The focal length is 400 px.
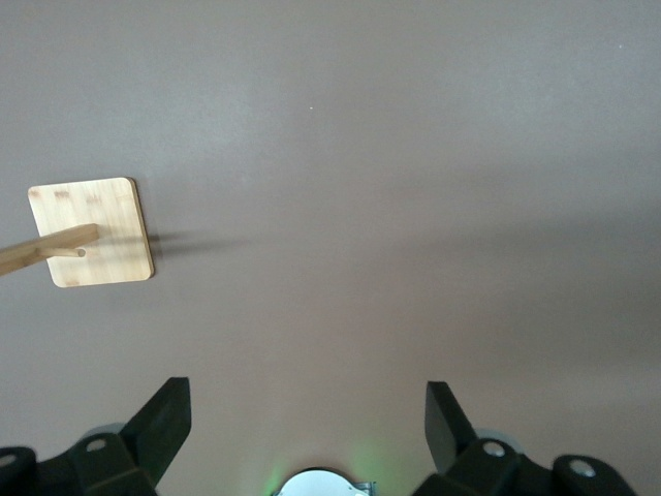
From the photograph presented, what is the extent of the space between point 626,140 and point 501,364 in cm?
38.7

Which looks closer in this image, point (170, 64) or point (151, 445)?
point (151, 445)

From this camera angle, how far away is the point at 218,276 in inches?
24.93

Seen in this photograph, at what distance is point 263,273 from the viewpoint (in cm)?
63.1

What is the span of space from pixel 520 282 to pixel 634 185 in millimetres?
215

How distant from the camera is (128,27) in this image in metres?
0.542

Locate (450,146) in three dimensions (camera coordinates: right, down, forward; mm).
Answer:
(169, -153, 576)

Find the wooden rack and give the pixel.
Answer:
[88, 245]

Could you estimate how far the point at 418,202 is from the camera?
1.962 ft

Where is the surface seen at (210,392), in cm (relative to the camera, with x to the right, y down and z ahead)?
(-21.3, 24.1, 68.8)

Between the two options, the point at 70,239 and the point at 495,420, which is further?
the point at 495,420

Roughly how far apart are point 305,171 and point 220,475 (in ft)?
1.892

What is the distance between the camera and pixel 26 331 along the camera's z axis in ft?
2.179

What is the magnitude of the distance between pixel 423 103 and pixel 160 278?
1.576 ft

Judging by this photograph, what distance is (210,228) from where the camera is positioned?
2.014 ft

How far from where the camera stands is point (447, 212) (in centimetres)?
60.1

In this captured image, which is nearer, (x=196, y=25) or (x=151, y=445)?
(x=151, y=445)

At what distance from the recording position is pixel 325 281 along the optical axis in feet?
2.076
